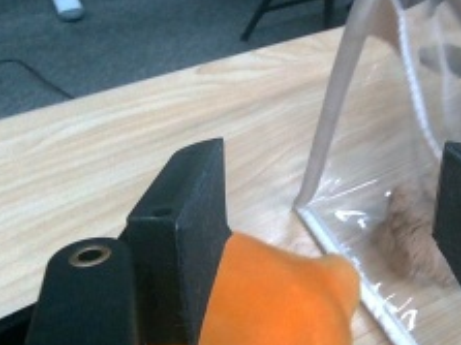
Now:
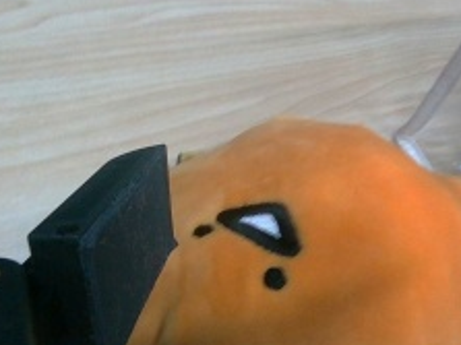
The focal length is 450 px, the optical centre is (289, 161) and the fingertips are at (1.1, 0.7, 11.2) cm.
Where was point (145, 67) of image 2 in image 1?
[50, 190]
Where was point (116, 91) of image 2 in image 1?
[24, 221]
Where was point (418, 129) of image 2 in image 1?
[313, 193]
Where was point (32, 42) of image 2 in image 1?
out of view
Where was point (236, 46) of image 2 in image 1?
[137, 149]
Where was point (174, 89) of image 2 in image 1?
[80, 206]
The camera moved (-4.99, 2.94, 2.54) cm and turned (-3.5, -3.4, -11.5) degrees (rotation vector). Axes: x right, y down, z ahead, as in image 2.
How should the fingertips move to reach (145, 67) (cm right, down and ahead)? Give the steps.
Match in image 1: (50, 190)
Lens distortion: small
Without the rotation = (50, 190) rotated by (3.5, 3.4, 11.5) degrees = (85, 118)
Disparity in x = 85 - 145 = -60 px
Pixels from centre = 85 - 289 = -204 px
Depth = (focal length * move right - pixels from centre * move ahead) / disparity = (450 * (-4.99) - (-204) * 2.54) / (-60) = (-2245.5 - (-518.16)) / (-60) = -1727.34 / (-60) = 28.8 cm
Right of the camera = (x - centre x) * depth / focal length = (145 - 289) * 28.8 / 450 = -9.2 cm
Down from the camera = (y - centre y) * depth / focal length = (67 - 161) * 28.8 / 450 = -6.0 cm
From the fingertips = (right, down, depth) - fingertips = (-9.2, -6.0, 28.8) - (1.1, 0.7, 11.2) = (-10.3, -6.7, 17.6) cm
Between the fingers? no
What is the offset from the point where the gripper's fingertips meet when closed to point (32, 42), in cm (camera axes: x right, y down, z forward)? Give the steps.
Match in image 1: out of view, so can't triangulate
Depth by eye: about 27.1 cm
Right of the camera: about -15.7 cm
Down from the camera: about -7.2 cm
From the fingertips = (right, down, depth) - fingertips = (-15.7, -7.2, 27.1) - (1.1, 0.7, 11.2) = (-16.8, -7.9, 15.9) cm
Between the fingers? no
